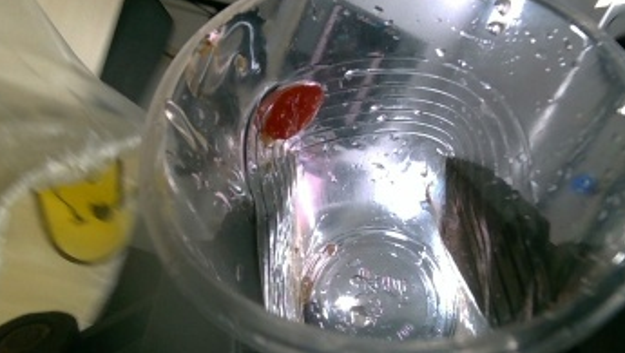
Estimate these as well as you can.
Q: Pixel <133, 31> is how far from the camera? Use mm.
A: 1058 mm
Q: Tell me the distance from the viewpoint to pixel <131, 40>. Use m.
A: 1.062 m
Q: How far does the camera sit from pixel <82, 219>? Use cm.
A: 28.5 cm
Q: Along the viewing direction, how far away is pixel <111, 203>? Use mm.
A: 283 mm
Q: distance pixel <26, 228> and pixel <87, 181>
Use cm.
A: 5.5 cm
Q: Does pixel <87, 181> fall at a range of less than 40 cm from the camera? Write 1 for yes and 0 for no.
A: 1
